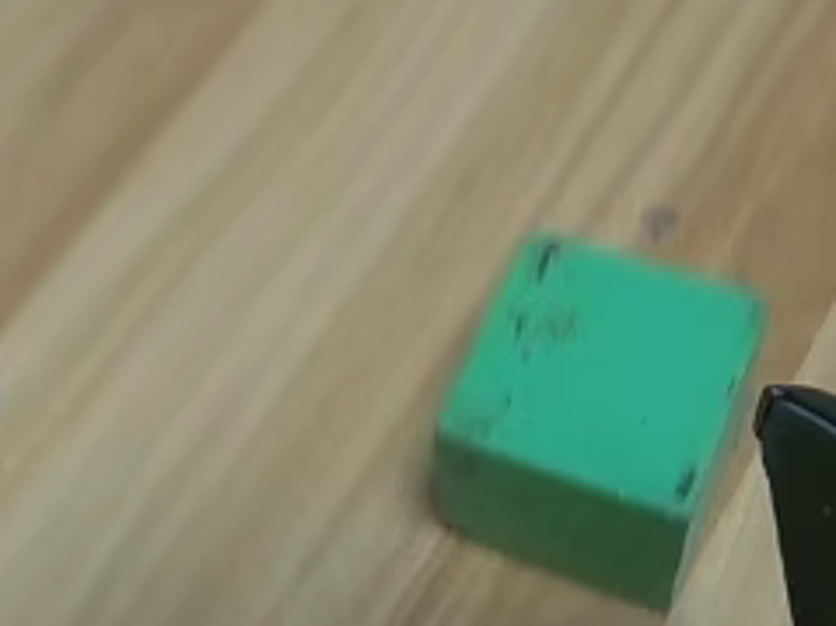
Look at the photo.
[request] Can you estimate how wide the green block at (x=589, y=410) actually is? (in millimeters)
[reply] about 40 mm
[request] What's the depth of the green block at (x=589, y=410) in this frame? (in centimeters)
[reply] about 20.3 cm
